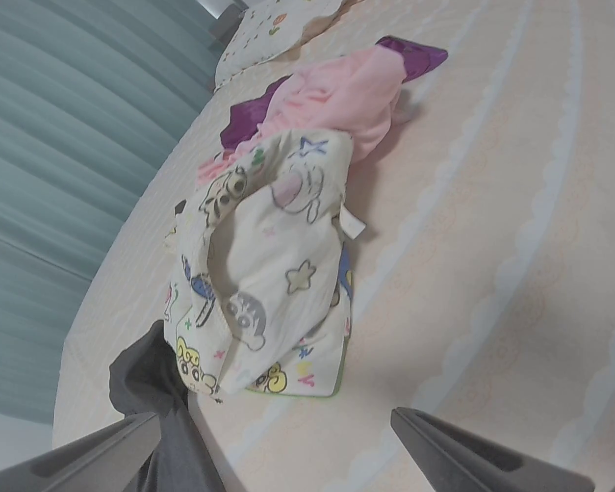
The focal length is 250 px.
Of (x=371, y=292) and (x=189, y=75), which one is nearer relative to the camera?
(x=371, y=292)

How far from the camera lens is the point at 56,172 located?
950 mm

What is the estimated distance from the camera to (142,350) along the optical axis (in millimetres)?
206

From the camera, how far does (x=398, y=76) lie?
0.634ft

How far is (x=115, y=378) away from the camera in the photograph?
19.5 cm

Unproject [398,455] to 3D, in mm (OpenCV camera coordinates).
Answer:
(57, 115, 112)

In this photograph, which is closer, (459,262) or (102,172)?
(459,262)

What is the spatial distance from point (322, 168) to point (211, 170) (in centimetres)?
25.0

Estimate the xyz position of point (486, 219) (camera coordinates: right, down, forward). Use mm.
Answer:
(121, -22, 159)

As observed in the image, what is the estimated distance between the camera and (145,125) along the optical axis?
119.1 cm

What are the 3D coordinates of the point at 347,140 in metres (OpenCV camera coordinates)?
(0.029, -0.074, 0.178)

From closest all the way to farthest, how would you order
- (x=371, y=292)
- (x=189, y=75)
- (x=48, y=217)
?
(x=371, y=292)
(x=48, y=217)
(x=189, y=75)

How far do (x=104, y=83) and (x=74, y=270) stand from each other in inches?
42.89

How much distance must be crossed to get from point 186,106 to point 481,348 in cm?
166.4

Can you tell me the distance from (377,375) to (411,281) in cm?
6.6

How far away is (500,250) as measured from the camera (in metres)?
0.143

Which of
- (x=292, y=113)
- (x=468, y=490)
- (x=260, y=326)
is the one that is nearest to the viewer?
(x=468, y=490)

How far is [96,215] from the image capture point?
116.0 cm

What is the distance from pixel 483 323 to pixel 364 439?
98 mm

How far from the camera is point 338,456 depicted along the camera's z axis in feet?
0.418

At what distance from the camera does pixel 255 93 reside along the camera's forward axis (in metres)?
0.610

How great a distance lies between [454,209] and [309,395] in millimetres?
167

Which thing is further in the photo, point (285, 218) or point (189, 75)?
point (189, 75)
